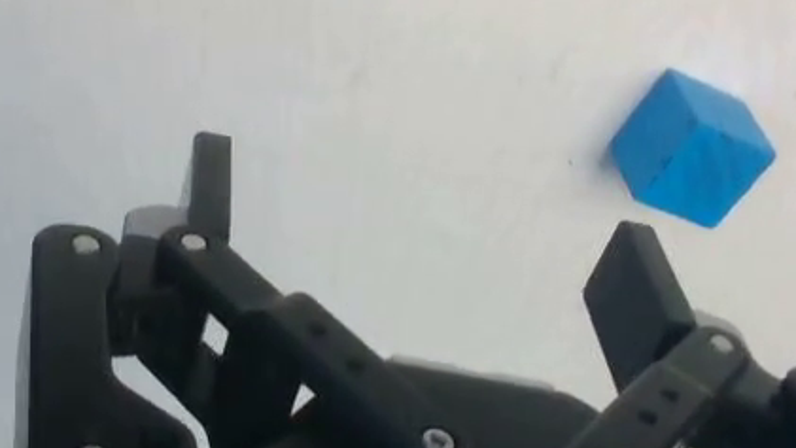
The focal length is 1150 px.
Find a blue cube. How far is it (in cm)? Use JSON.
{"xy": [689, 144], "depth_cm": 54.7}
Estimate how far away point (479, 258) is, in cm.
65.4
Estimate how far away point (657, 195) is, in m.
0.570
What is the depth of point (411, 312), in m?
0.681
